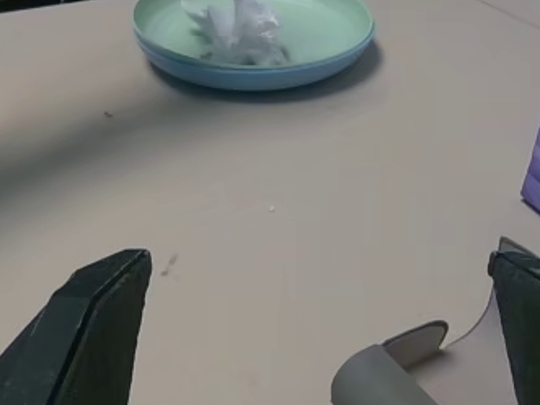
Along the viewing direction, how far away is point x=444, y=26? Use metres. 0.564 metres, roughly.
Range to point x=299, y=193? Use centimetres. I'd estimate 35.4 centimetres.
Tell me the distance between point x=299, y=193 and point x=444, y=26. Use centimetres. It's about 29.1 centimetres.
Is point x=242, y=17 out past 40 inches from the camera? no
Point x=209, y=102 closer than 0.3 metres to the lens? no
